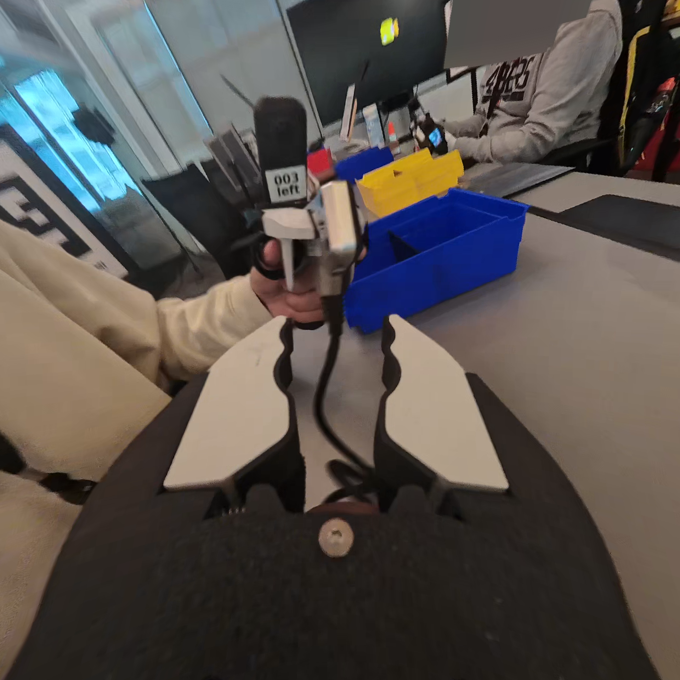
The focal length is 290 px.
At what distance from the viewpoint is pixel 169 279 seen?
4038 mm

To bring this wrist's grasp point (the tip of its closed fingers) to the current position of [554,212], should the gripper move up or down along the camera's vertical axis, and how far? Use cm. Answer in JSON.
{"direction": "up", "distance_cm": 23.8}

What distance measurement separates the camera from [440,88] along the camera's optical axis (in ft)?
11.24

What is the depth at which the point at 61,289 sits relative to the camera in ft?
1.04

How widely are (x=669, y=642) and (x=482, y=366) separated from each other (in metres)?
0.23

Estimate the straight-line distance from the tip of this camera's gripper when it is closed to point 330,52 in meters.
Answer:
4.04

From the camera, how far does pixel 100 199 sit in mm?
3859

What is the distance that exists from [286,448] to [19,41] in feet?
16.66

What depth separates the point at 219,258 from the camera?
1.20 m

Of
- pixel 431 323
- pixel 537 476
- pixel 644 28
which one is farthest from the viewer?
pixel 644 28

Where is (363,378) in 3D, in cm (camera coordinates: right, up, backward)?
(3.2, -5.4, -40.0)

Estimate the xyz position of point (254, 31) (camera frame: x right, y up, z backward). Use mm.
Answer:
(-1135, 4096, -3786)

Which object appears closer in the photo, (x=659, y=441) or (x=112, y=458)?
(x=659, y=441)

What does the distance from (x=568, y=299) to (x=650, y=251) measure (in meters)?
0.14

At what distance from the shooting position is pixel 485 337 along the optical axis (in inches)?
14.88

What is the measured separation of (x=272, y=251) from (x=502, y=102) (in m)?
1.29

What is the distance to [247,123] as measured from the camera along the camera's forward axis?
4.12 meters

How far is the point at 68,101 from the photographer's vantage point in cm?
343.9

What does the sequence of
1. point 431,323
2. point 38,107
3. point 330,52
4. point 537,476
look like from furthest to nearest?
point 38,107 → point 330,52 → point 431,323 → point 537,476

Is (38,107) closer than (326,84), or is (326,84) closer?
(326,84)

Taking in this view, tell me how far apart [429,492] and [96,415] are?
342mm

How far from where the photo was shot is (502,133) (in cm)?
96.0

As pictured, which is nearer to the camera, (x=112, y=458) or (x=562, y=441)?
(x=562, y=441)

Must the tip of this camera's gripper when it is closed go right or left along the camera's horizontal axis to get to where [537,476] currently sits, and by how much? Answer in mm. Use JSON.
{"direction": "right", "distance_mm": 44}

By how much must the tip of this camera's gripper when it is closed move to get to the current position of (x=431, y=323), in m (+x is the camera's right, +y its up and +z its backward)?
(0.141, 0.016, -0.294)

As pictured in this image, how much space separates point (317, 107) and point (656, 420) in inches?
157.19

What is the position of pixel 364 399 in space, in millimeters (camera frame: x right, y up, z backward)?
(32, -77, -372)
